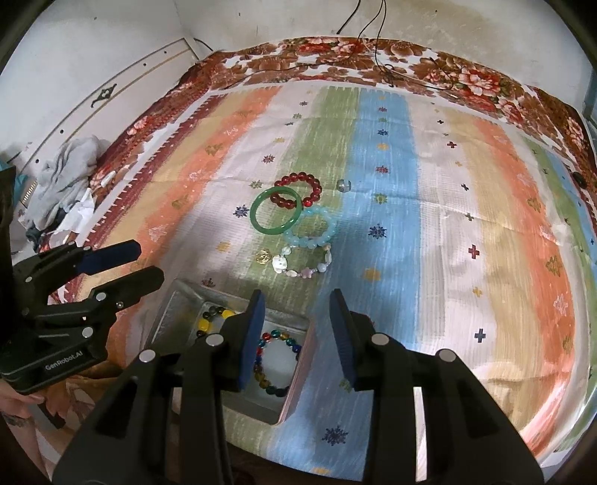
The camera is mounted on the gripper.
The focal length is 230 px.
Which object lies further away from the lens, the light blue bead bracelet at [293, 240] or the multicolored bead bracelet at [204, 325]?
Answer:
the light blue bead bracelet
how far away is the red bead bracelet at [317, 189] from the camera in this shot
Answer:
325 mm
